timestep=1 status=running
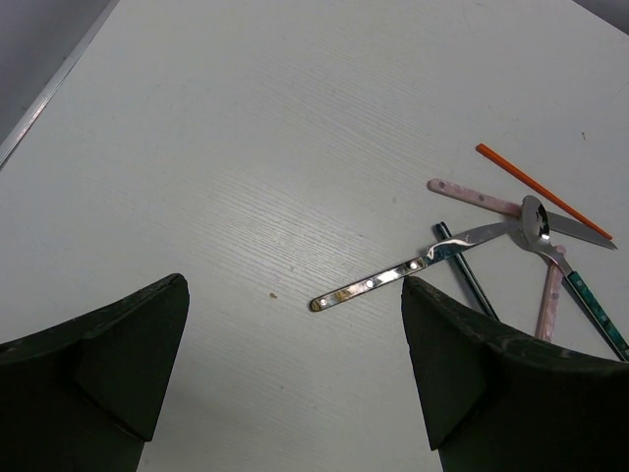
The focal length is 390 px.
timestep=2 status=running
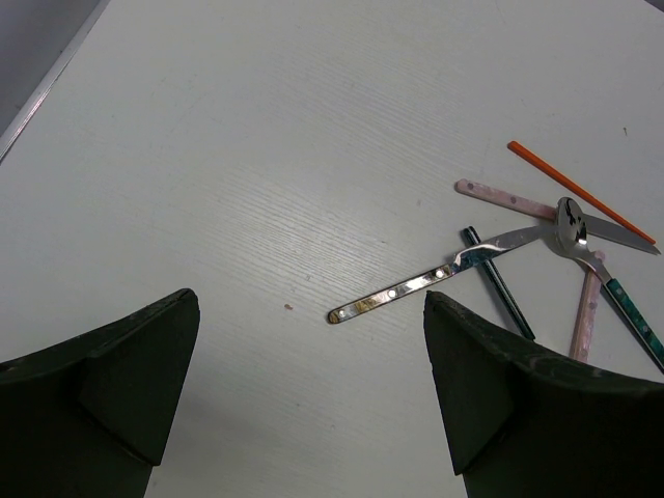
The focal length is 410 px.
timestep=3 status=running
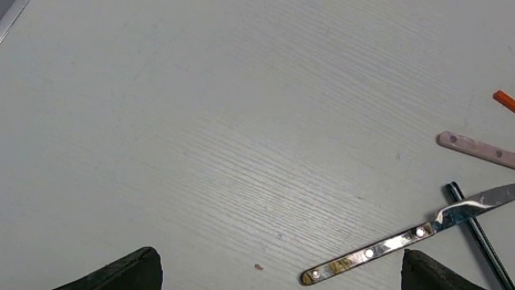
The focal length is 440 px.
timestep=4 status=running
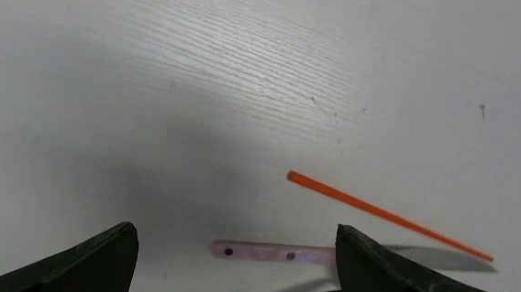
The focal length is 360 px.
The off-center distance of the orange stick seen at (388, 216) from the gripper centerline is eleven centimetres to the right.
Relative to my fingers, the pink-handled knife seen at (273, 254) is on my right.
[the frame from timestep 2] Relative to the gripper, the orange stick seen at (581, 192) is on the right.
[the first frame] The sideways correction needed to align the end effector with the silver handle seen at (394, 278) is nine centimetres to the right.
